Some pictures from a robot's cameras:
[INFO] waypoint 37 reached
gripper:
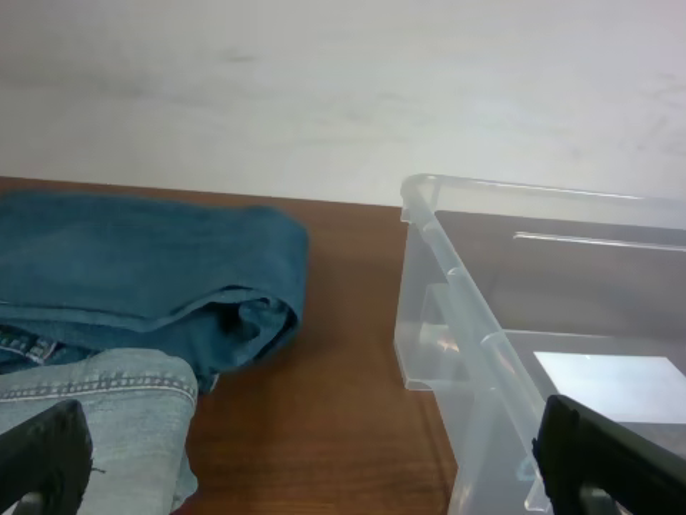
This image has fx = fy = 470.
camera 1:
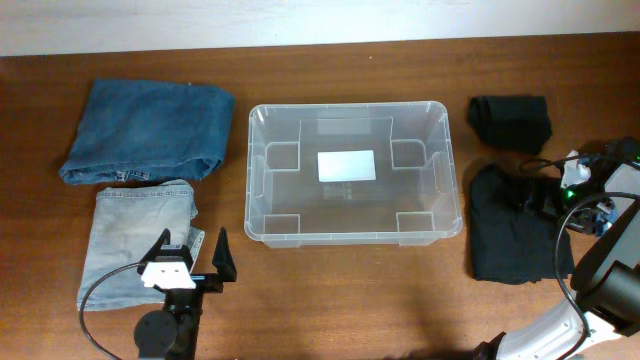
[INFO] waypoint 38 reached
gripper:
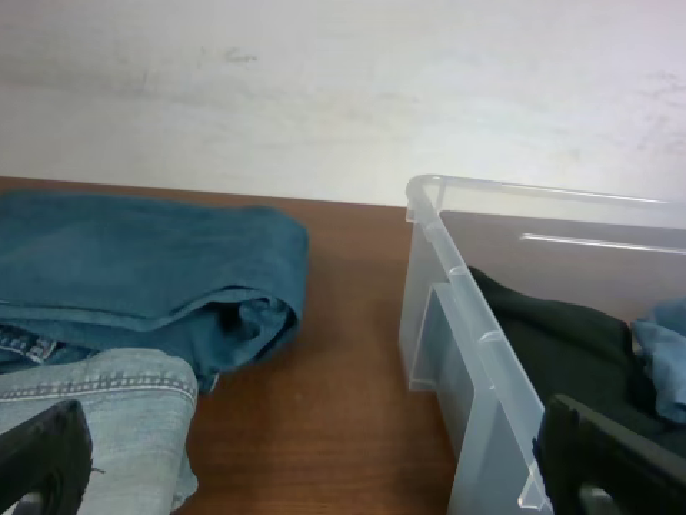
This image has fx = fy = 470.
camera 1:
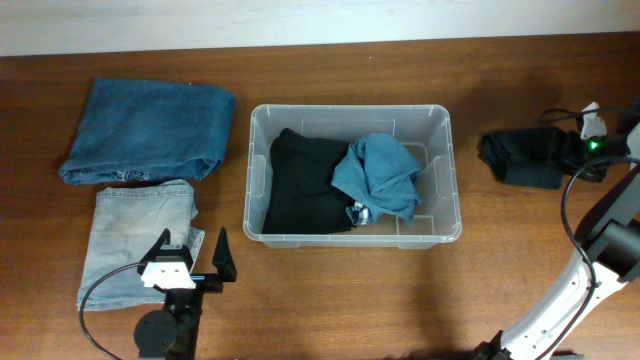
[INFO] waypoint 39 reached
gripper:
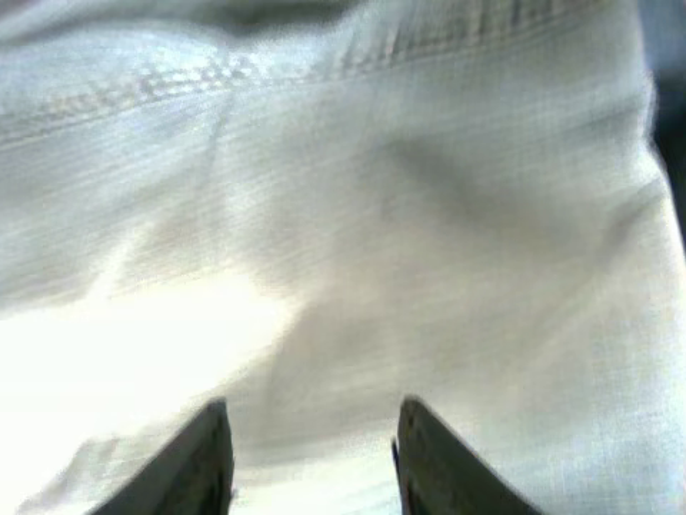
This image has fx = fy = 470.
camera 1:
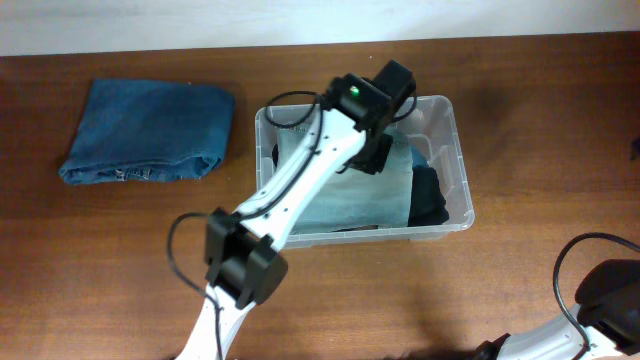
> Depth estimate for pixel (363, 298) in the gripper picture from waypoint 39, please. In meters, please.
0.162
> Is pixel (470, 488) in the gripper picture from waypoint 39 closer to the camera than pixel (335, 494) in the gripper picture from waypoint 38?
Yes.
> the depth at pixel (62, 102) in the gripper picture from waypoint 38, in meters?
0.543
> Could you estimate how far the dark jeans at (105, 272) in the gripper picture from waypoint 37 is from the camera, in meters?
0.330
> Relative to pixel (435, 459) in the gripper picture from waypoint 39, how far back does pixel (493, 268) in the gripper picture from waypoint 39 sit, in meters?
0.094
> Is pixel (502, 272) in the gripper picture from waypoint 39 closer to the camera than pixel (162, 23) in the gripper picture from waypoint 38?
Yes.
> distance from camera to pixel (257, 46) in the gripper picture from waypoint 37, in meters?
0.537
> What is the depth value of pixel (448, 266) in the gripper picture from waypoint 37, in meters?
0.236
